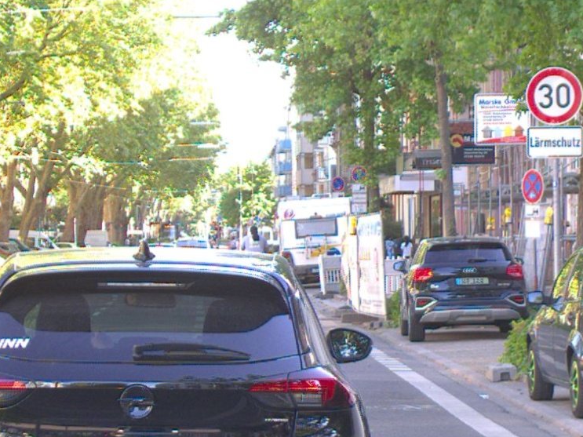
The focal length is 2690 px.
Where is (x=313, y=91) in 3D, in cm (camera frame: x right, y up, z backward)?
(55, 318, -6774)

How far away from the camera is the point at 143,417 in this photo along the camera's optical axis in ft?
29.2

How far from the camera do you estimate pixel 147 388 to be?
9.12m

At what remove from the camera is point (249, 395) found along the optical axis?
9.11 meters

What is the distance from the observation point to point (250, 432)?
9.03 meters

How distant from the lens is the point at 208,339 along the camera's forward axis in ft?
30.9

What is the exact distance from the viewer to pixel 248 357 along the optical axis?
926cm

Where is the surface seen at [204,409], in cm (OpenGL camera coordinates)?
(-29, -64, -899)

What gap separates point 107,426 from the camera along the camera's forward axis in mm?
8956

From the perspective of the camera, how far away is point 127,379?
9136mm

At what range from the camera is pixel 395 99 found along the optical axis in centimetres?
6514

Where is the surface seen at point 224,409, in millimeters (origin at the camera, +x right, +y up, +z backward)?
(-227, -640, -9032)
